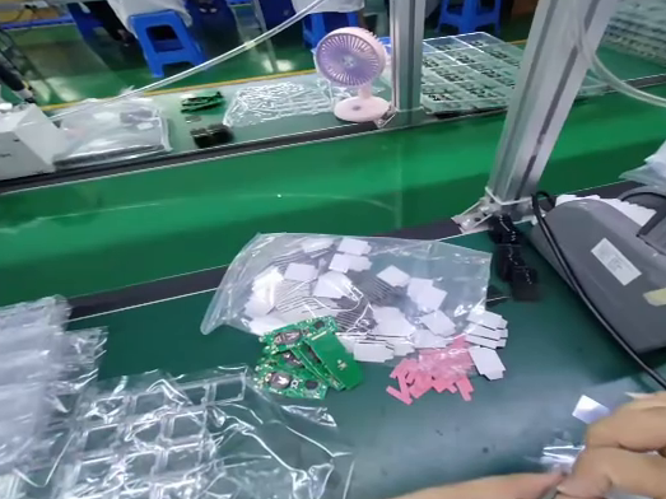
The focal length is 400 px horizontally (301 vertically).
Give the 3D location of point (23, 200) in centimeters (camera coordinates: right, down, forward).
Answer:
(-58.3, -12.7, 82.9)

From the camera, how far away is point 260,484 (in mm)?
352

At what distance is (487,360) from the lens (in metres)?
0.38

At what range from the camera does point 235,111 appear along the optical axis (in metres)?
0.84

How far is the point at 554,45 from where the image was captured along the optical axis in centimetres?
27.9

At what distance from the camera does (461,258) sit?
46.0 centimetres

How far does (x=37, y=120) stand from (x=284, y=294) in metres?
0.66

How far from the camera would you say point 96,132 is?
83.1 centimetres

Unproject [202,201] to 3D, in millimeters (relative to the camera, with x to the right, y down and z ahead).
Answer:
(-261, -133, 847)

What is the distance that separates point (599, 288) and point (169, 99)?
94.6cm

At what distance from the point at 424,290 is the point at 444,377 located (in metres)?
0.12

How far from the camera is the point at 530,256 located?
467 millimetres

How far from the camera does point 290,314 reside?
442mm

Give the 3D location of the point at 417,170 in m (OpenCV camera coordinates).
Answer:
(0.182, -0.226, 0.835)

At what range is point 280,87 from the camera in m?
0.92
